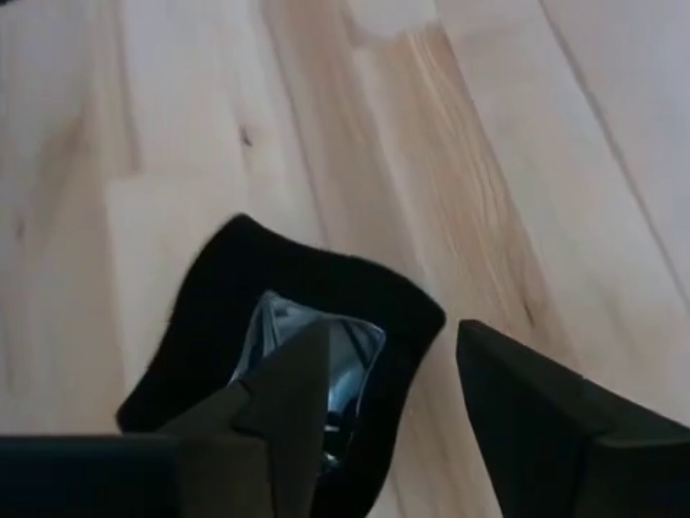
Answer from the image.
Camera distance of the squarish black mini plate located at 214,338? I'd estimate 17.4 cm.
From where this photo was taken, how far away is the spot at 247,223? About 16.4 cm.
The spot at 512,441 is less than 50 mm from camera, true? no
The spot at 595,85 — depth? About 19.4 cm from the camera.
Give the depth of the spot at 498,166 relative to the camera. Roughly 19.1 cm from the viewpoint.
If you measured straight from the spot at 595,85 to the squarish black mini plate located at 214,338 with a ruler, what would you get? Approximately 18.7 cm.
